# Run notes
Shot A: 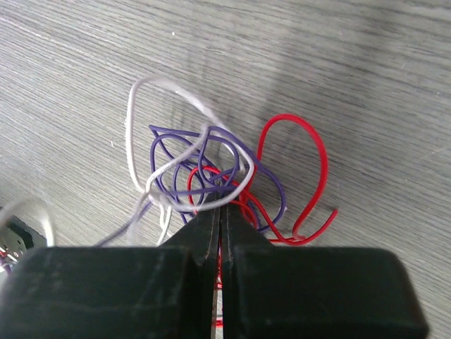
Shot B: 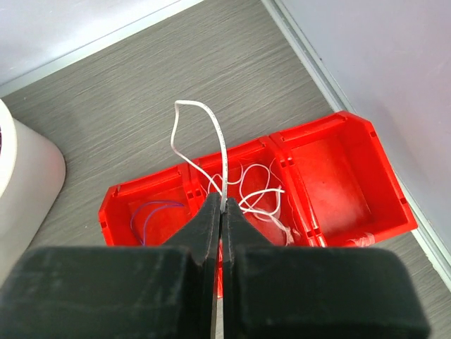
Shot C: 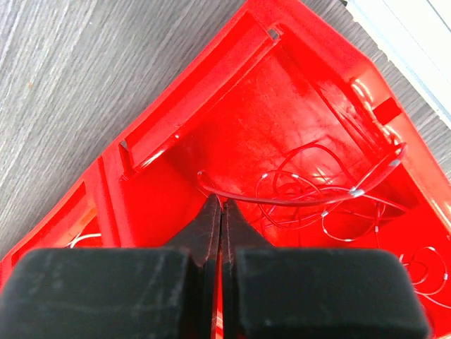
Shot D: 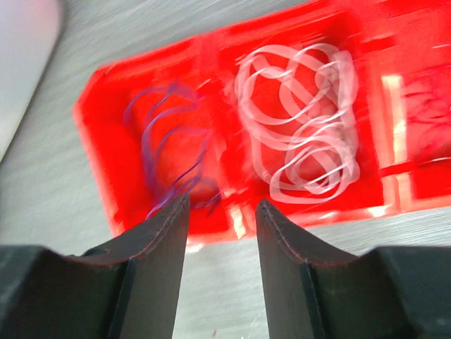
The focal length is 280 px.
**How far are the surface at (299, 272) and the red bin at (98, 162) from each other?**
22.3 cm

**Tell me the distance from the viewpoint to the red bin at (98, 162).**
24.3 cm

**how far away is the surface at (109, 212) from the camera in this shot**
25.1 cm

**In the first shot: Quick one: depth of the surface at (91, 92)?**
16.3 cm

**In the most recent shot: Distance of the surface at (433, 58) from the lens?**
24.5 cm

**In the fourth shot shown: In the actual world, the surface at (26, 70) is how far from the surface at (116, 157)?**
13.6 cm

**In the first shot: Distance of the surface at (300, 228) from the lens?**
13.6 cm

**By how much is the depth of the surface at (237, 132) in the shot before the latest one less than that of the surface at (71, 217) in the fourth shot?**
17.9 cm

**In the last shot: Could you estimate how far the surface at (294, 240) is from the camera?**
8.7 cm

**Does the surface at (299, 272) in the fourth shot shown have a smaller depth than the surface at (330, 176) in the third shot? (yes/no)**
yes

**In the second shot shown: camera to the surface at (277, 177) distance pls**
37.3 cm

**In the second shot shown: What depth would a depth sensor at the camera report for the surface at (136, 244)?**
39.8 cm

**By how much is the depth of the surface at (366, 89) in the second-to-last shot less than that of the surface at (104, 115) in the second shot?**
34.2 cm

